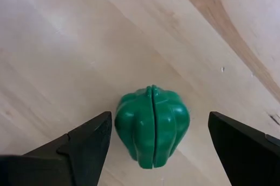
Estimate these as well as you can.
Prompt: What distance is the dark green bell pepper seen at x=153, y=125 from the camera at?
Response: 10 centimeters

